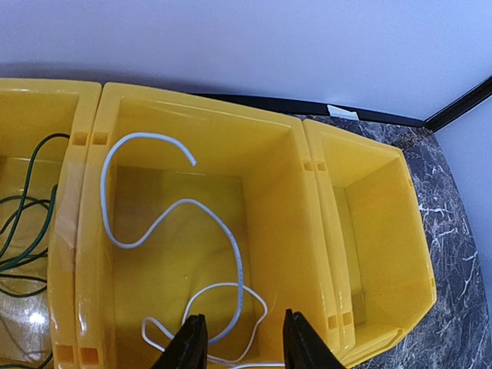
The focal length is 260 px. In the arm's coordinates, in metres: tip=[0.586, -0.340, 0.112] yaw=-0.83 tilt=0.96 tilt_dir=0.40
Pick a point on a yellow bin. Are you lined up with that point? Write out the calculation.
Yellow bin: pixel (254, 174)
Going straight down, the gripper lands at: (192, 317)
Error right in the image ~ 0.035 m
Error up in the image ~ 0.102 m
Image right, in the arm's axes = (cos(yaw), sin(yaw)) = (cos(-0.83), sin(-0.83)) = (0.675, -0.738)
Image up, in the arm's axes = (-sin(yaw), cos(yaw)) = (0.738, 0.675)
Move = error right * image right + error up * image up = 0.035 * (0.675, -0.738) + 0.102 * (0.738, 0.675) = (0.099, 0.043) m
Target = tip + move = (0.586, -0.340) + (0.099, 0.043) = (0.685, -0.297) m
Distance to move = sqrt(0.099**2 + 0.043**2) = 0.108 m
Lined up (within 0.02 m)? 0.108 >= 0.02, so no
